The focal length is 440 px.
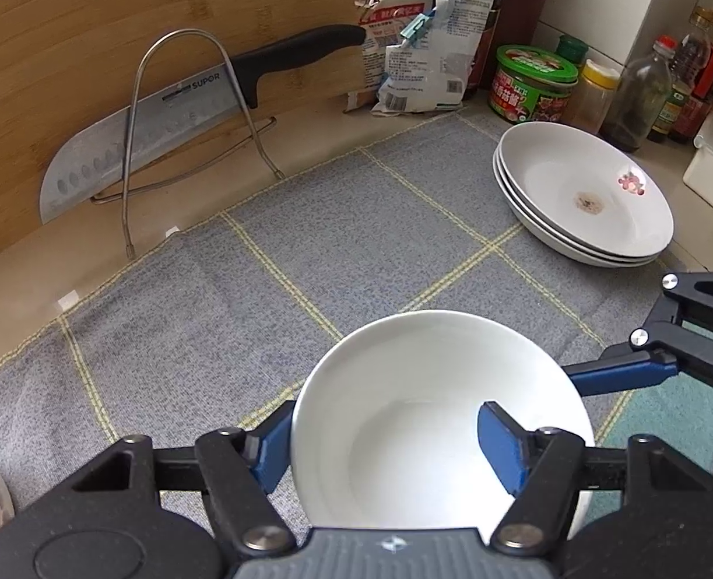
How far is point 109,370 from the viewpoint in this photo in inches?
9.58

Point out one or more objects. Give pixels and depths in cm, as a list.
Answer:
- cutting board (106, 31): 22.1 cm
- knife (165, 136): 28.0 cm

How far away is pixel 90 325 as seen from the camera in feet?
0.84

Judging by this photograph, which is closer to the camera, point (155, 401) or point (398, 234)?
point (155, 401)

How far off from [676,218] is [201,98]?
506mm

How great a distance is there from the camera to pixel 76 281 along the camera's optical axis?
11.10 inches

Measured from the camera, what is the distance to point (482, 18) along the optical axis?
38.7 cm

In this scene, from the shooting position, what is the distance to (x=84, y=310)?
261 millimetres

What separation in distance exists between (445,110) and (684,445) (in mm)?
416

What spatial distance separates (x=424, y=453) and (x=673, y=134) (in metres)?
0.68

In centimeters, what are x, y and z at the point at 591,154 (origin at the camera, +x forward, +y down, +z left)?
(38.6, -14.2, -23.9)

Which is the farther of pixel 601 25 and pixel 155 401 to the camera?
pixel 601 25

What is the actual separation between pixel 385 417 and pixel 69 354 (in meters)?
0.22

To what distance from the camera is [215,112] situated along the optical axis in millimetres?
296

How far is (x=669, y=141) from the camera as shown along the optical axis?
536 mm

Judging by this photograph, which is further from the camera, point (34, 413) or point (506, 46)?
point (506, 46)

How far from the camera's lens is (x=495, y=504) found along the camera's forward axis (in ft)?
0.48

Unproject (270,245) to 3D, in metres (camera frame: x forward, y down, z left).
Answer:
(0.317, -0.032, 0.064)
